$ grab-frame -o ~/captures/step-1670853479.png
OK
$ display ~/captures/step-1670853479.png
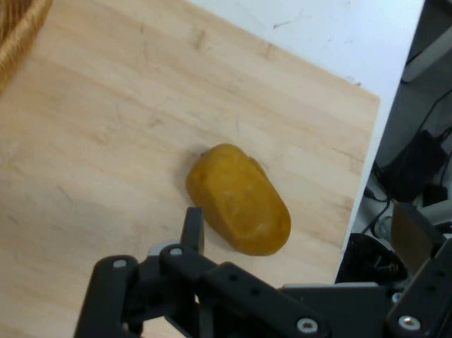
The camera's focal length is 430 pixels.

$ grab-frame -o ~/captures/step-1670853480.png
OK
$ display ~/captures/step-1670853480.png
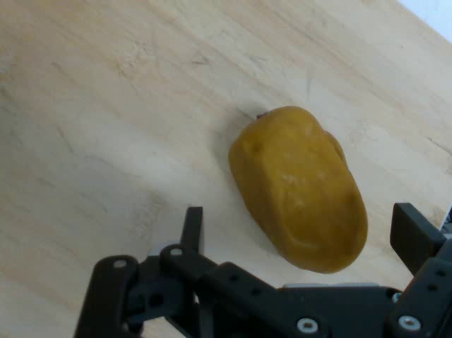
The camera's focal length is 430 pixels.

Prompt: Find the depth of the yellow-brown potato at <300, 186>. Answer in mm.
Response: ~210 mm.

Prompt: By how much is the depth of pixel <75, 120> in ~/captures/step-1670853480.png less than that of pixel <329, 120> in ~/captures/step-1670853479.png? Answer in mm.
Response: 176 mm.

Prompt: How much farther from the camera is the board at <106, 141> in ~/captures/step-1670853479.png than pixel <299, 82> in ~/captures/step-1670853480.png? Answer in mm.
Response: 64 mm.

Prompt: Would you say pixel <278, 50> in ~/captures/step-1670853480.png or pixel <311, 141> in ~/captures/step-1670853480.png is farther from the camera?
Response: Pixel <278, 50> in ~/captures/step-1670853480.png.

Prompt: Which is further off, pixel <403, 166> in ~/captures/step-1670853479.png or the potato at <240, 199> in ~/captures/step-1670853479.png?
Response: Pixel <403, 166> in ~/captures/step-1670853479.png.

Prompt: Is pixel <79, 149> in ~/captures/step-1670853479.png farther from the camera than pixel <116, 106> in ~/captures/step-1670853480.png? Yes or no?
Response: Yes.

